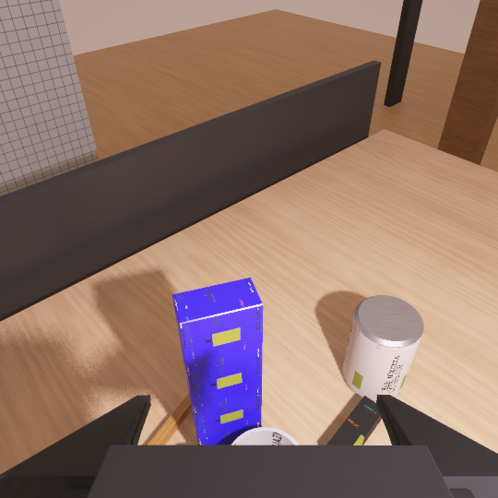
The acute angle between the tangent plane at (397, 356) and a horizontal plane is 90°.
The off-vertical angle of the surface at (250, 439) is 1°.
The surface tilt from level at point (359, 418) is 0°.
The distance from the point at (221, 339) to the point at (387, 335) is 205 millimetres.
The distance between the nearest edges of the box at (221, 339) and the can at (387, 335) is 126 millimetres.
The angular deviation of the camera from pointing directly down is 50°.
